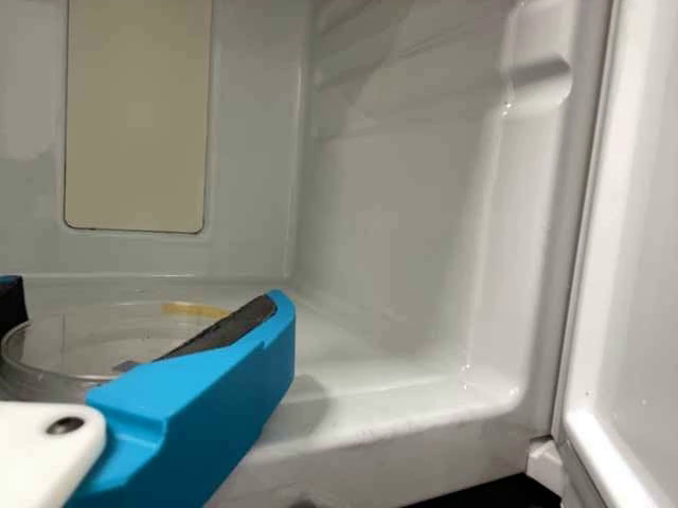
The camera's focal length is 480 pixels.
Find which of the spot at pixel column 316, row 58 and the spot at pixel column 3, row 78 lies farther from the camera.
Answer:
the spot at pixel column 316, row 58
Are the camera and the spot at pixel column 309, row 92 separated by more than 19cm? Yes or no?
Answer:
yes
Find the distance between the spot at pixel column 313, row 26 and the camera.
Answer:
about 34.8cm
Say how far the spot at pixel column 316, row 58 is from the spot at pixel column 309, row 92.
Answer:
about 2.4cm
